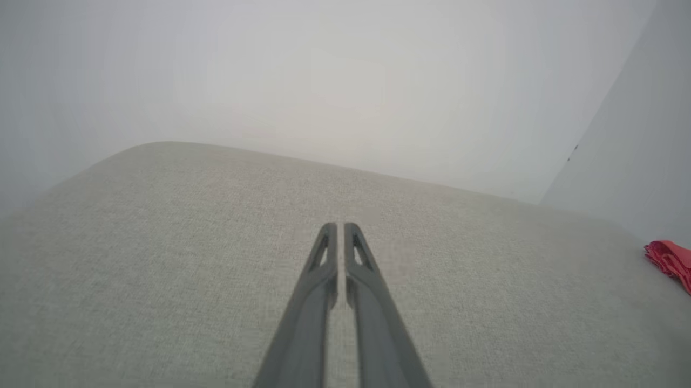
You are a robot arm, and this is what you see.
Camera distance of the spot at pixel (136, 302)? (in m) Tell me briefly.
About 0.204 m from the camera.
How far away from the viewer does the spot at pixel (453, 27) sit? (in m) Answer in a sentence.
It's about 0.553 m away.
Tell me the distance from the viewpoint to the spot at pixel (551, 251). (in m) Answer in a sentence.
The depth is 0.364 m.
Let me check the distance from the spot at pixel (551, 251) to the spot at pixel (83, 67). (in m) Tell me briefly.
Around 0.974 m.
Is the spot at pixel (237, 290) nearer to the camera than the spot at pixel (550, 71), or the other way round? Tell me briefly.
The spot at pixel (237, 290), I think.
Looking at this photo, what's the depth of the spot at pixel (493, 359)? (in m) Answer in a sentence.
I'd say 0.218 m.
